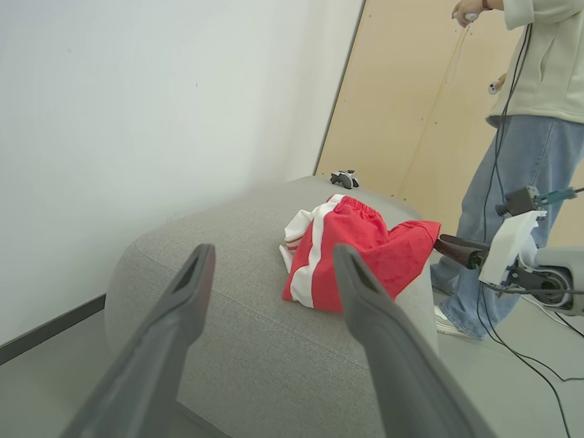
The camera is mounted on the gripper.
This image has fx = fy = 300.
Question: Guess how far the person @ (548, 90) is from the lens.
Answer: Approx. 77.3 cm.

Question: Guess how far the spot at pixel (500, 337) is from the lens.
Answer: Approx. 120.3 cm.

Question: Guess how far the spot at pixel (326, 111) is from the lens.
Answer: Approx. 196.8 cm.

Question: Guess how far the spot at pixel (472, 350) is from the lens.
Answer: Approx. 107.8 cm.

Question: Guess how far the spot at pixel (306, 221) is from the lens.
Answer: Approx. 52.1 cm.

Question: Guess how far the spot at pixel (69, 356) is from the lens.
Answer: Approx. 64.7 cm.

